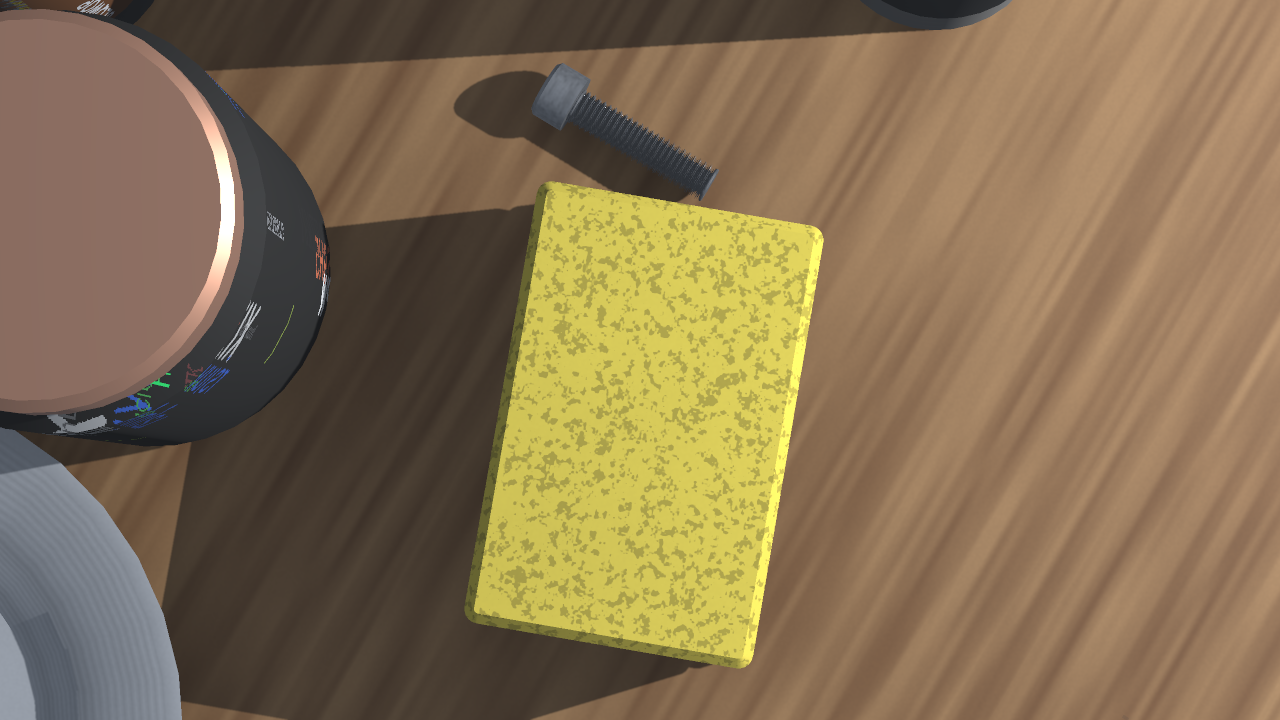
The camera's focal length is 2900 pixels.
Q1. Depth to the sponge at <644, 425>, please. Report lengths in centimeters. Format: JSON
A1. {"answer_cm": 56.6}

Q2. Length of the straight line joining the point at <712, 641> and the sponge at <644, 425> in centimeters? Format: JSON
A2. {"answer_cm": 4.4}

Q3. How far back from the lens is the bolt at <614, 129> in centimeters? Format: JSON
A3. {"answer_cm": 60.1}

Q4. What's the range from the camera to the point at <763, 358> in centimeters? Format: JSON
A4. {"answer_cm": 56.7}

Q5. Does the gap between the lens and the point at <44, 567> exceed 100 centimetres? Format: JSON
A5. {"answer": false}

